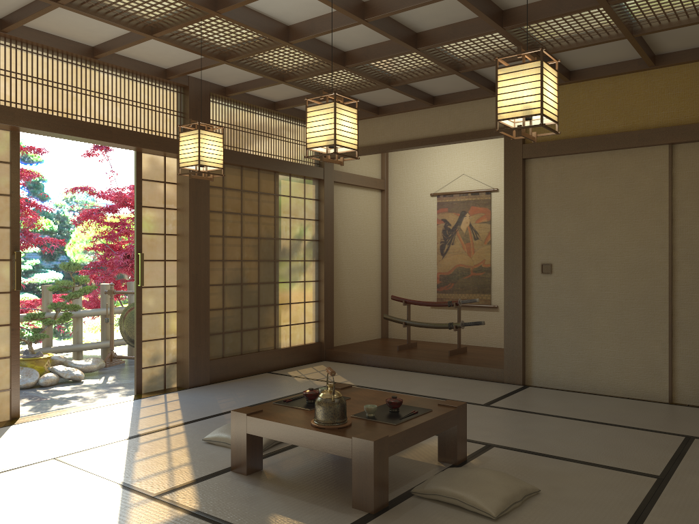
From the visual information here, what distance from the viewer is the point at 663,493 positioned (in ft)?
10.3

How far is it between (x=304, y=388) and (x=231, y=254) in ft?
5.34

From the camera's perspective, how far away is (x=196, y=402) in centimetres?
520

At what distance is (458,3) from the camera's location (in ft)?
14.0

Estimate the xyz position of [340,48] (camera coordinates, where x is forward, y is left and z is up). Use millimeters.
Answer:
(5175, 79, 1824)

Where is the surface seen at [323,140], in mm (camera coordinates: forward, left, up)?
(3425, 145, 686)

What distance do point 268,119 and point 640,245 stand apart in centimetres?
403

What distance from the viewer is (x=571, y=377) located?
5.72 m

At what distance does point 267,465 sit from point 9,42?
3.67 metres

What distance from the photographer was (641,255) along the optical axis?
536cm

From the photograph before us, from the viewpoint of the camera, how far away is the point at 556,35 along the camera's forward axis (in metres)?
4.77

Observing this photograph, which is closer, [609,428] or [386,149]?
[609,428]

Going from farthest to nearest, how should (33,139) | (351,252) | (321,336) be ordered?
(33,139), (351,252), (321,336)

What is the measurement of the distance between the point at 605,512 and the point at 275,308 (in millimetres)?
4508

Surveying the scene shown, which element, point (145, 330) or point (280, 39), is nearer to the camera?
point (280, 39)

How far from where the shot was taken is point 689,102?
5.13m

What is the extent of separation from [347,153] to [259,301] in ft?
6.79

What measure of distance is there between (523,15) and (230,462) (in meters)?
3.60

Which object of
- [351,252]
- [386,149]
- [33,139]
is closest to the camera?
[386,149]

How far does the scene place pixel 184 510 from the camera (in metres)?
2.94

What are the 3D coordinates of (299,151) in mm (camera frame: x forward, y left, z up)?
(7196, 596, 1319)

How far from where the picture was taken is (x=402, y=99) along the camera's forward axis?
6663mm

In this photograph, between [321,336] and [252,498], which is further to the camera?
[321,336]
